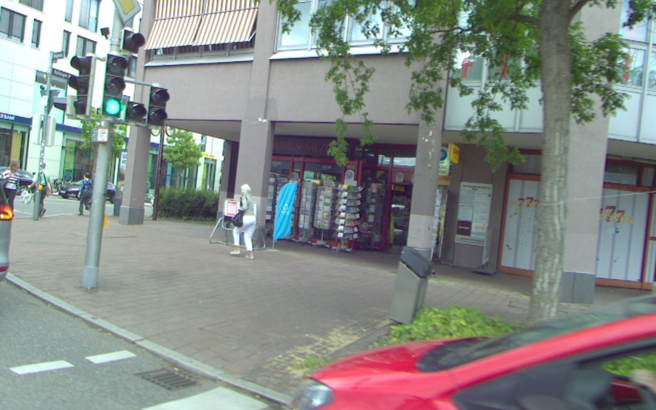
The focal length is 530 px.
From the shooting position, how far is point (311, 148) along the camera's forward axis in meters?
16.4

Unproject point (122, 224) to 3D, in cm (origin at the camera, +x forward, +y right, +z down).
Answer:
(1601, -646, 60)

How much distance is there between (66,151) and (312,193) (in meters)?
34.4

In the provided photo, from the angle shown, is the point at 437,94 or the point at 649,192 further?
the point at 649,192

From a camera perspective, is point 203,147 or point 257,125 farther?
point 203,147

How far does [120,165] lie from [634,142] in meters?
16.5

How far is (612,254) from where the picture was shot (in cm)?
1469

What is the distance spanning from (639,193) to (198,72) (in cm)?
1220

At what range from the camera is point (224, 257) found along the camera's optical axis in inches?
461

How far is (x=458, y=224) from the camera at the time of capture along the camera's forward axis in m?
15.0

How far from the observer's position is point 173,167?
4692cm

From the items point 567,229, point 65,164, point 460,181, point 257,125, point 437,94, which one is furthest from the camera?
point 65,164

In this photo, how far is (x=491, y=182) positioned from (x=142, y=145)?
10306 mm

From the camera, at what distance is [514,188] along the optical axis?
1469 cm

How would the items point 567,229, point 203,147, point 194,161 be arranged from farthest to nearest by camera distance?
point 203,147
point 194,161
point 567,229

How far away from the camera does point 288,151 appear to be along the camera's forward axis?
16688mm

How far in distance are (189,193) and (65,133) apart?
82.8ft

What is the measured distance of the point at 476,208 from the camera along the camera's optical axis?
14.8 metres

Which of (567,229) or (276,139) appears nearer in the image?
(567,229)

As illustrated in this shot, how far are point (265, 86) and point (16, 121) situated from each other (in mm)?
32181

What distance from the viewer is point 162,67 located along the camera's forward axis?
15754 mm

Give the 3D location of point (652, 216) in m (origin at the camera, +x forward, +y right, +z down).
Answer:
(14.88, 8.19, 0.26)

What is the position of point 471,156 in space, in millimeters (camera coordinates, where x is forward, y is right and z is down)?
(14972, 3793, -1265)
